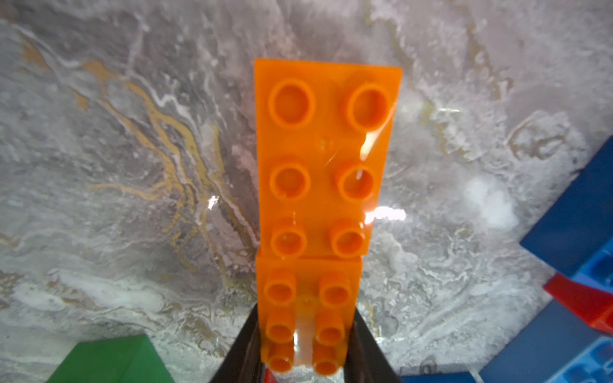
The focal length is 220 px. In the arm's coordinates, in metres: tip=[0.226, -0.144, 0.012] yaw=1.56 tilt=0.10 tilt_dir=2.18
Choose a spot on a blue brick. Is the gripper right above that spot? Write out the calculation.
Blue brick: pixel (558, 351)
Where the gripper would land: (304, 309)
Error right in the picture ≈ 0.122 m
Error up in the picture ≈ -0.026 m
Picture right, in the arm's axes = (cos(yaw), sin(yaw)) = (cos(1.56), sin(1.56)) = (0.011, 1.000)
Picture up, in the arm's axes = (-sin(yaw), cos(yaw)) = (-1.000, 0.011)
Move = error right × picture right + error up × picture up = 0.122 × (0.011, 1.000) + (-0.026) × (-1.000, 0.011) = (0.027, 0.122) m
New position = tip + move = (0.226, -0.144) + (0.027, 0.122) = (0.253, -0.022) m
Distance to move = √(0.027² + 0.122²) = 0.125 m
Lined up (within 0.02 m)? 0.125 ≥ 0.02, so no
